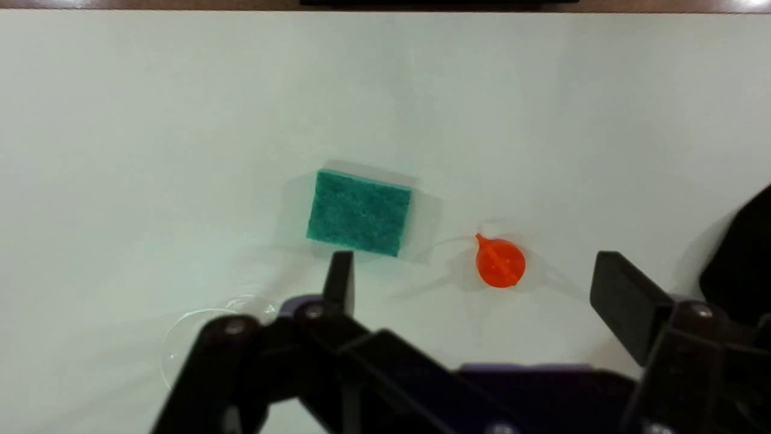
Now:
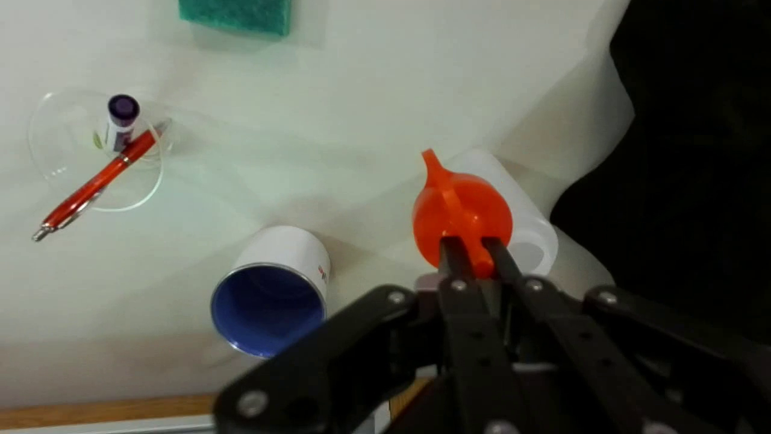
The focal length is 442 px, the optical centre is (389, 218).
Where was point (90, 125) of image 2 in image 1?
[202, 313]
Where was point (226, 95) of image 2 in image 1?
hidden
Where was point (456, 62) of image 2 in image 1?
[550, 283]
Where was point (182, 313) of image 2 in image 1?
out of view
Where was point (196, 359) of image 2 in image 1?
out of view
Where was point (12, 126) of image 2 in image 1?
[132, 309]
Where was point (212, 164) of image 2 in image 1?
hidden
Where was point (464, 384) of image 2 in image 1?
on the gripper
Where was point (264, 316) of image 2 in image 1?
out of view
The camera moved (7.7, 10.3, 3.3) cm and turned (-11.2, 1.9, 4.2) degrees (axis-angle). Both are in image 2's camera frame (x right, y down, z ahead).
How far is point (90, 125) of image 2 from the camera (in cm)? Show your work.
In image 1: (202, 313)
Lens distortion: small
Corrected for the turn = (202, 313) rotated by (11.2, -1.9, -4.2) degrees = (194, 240)
Disparity in y = 240 - 125 = 115 px
Pixels from centre = 240 - 218 = 22 px
Depth = (focal length × move down - pixels from centre × move ahead) / disparity = (442 × 10.3 - 22 × 3.3) / 115 = (4552.6 - 72.6) / 115 = 4480 / 115 = 39.0 cm
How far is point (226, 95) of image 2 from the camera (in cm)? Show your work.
In image 1: hidden, so can't triangulate
Depth ≈ 38.7 cm
